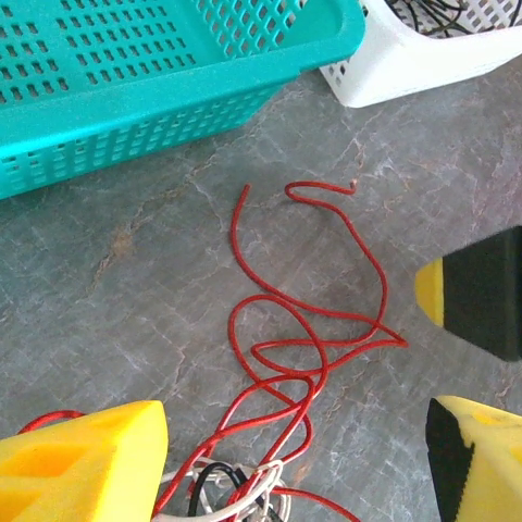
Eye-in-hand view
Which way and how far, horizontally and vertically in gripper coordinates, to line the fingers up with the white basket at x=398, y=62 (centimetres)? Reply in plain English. The sideways and vertical offset from the gripper's axis to the white basket at x=398, y=62 is 6.4 centimetres right and 6.9 centimetres up.
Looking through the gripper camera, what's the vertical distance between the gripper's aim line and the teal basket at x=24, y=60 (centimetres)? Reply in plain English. In the end effector frame, the vertical misalignment between the approach axis and the teal basket at x=24, y=60 is 7.0 centimetres up.
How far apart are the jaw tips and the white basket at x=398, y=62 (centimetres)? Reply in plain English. Straight-line range from the fingertips to the white basket at x=398, y=62: 24.3 centimetres.
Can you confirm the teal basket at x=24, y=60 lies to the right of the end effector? no
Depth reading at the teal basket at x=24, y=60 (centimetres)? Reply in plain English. From the look of it, the teal basket at x=24, y=60 is 26.3 centimetres from the camera.
